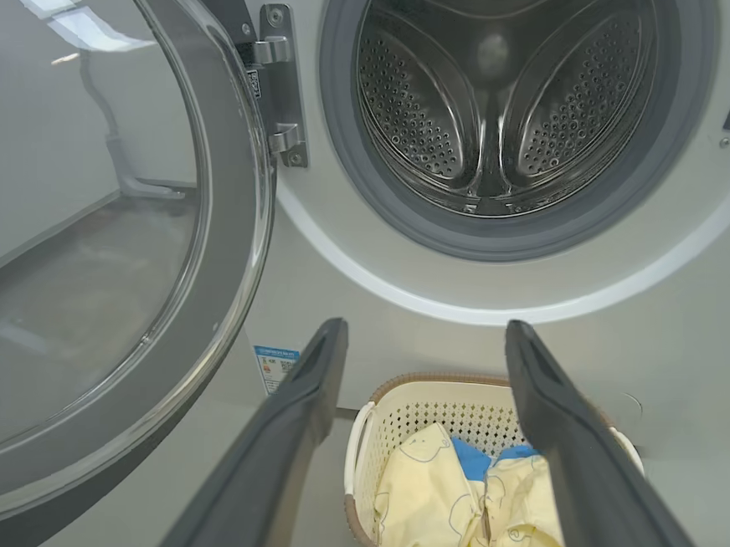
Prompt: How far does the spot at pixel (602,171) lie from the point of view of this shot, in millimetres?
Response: Approximately 365 millimetres.

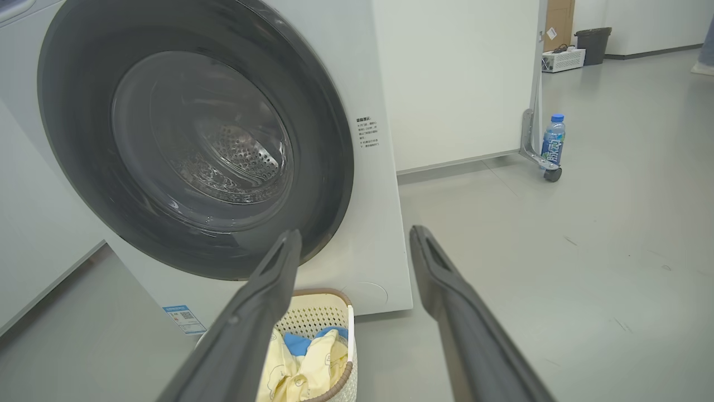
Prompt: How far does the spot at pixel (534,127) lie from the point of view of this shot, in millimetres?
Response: Approximately 1079 millimetres.

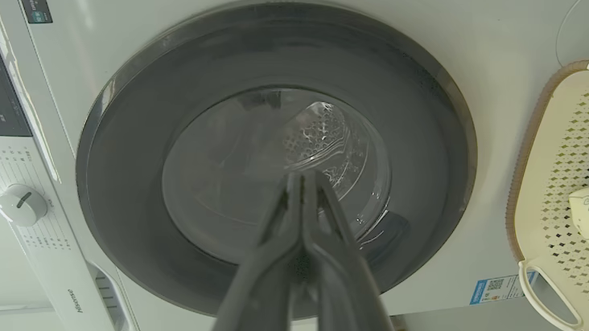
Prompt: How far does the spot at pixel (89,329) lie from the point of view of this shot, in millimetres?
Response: Approximately 639 millimetres.

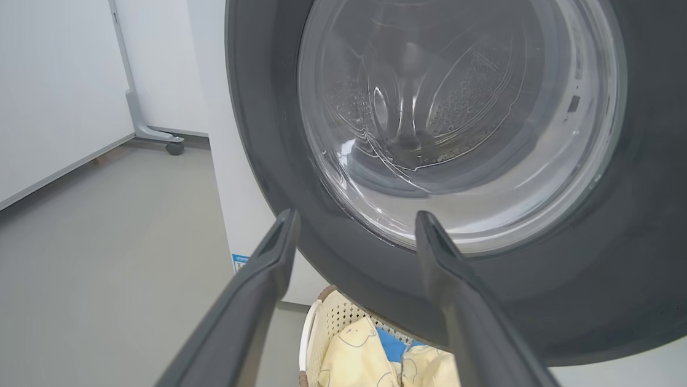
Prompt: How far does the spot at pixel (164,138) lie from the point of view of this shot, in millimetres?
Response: Approximately 1182 millimetres.

